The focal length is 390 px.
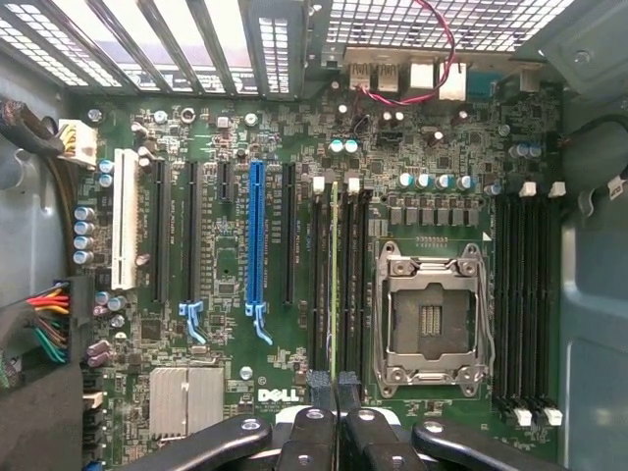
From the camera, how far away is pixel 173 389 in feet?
0.794

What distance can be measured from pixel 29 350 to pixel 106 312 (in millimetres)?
43

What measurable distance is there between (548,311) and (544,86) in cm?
15.5

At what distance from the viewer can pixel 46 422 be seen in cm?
19.1

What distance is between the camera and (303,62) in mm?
202

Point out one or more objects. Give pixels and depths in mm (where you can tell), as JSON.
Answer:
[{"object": "motherboard", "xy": [227, 266], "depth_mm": 253}, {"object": "ram", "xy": [336, 276]}, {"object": "open processor socket", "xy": [429, 318], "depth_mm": 257}]

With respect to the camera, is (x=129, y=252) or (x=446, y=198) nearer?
(x=129, y=252)

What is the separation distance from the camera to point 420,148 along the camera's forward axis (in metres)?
0.261

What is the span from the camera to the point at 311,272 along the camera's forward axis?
0.835 ft

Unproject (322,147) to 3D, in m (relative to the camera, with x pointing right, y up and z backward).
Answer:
(0.006, 0.061, -0.257)

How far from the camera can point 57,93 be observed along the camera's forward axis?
0.774 ft

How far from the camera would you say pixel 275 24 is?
164mm

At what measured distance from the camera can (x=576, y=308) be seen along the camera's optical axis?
252 millimetres

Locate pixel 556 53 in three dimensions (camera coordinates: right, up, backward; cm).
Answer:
(13.3, 10.2, -20.8)

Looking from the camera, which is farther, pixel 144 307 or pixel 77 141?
pixel 144 307

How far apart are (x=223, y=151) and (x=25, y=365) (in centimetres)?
16.7

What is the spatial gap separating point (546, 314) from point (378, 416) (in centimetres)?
21.4
